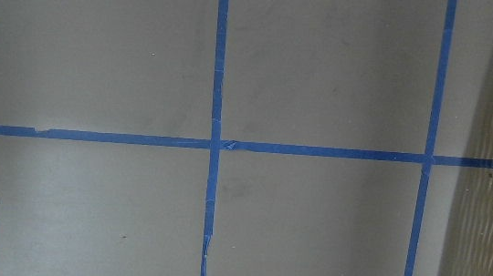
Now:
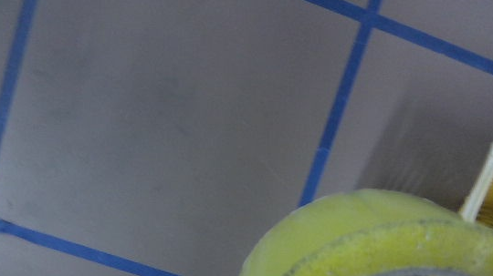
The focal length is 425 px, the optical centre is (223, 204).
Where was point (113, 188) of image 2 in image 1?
[303, 98]
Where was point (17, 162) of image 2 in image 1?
[235, 97]
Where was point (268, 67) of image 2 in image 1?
out of view
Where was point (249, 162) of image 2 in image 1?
[394, 55]
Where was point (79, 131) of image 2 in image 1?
[273, 63]
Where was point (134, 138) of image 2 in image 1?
[311, 58]
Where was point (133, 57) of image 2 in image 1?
[301, 0]
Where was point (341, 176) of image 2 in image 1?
[462, 49]
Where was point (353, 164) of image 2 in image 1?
[468, 38]
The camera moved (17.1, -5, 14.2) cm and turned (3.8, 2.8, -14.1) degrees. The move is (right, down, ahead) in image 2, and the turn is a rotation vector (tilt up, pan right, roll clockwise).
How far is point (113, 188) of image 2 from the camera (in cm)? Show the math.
Match in image 1: (303, 98)
Lens distortion: small
Corrected for the turn = (303, 98) rotated by (-3.8, -2.8, 14.1) degrees = (300, 148)
Shift in x = 300 - 113 = 187 px
Pixels from centre = 300 - 223 = 77 px
Depth = (focal length × move right - pixels from centre × move ahead) / shift = (425 × 17.1 - 77 × 14.2) / 187 = (7267.5 - 1093.4) / 187 = 6174.1 / 187 = 33.0 cm
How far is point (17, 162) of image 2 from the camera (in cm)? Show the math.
Match in image 1: (235, 97)
Lens distortion: small
Corrected for the turn = (235, 97) rotated by (-3.8, -2.8, 14.1) degrees = (236, 130)
Shift in x = 236 - 17 = 219 px
Pixels from centre = 236 - 223 = 13 px
Depth = (focal length × move right - pixels from centre × move ahead) / shift = (425 × 17.1 - 13 × 14.2) / 219 = (7267.5 - 184.6) / 219 = 7082.9 / 219 = 32.3 cm
